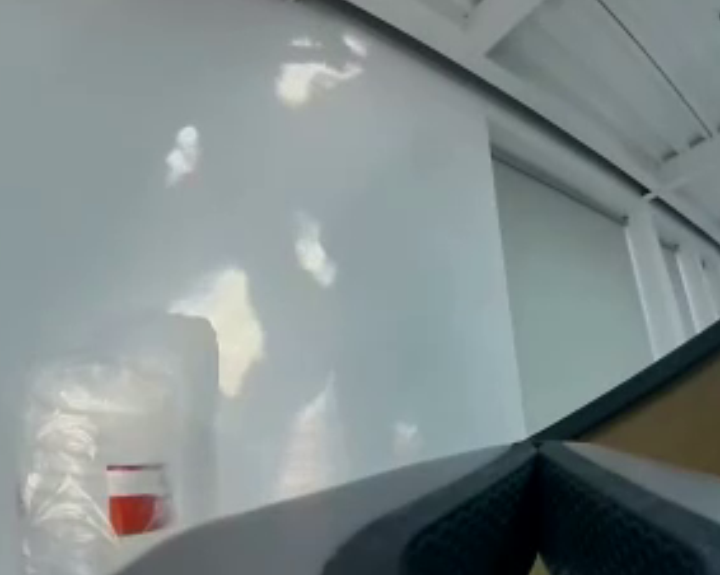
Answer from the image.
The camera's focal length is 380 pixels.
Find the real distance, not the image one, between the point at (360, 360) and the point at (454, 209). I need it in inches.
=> ~27.0 inches
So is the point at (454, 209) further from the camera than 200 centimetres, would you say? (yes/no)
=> no
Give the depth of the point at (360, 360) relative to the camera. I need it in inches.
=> ~42.1 inches
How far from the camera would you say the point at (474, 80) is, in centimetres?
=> ~175.6 centimetres
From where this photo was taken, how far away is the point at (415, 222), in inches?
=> ~51.4 inches
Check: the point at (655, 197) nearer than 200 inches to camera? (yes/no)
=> yes
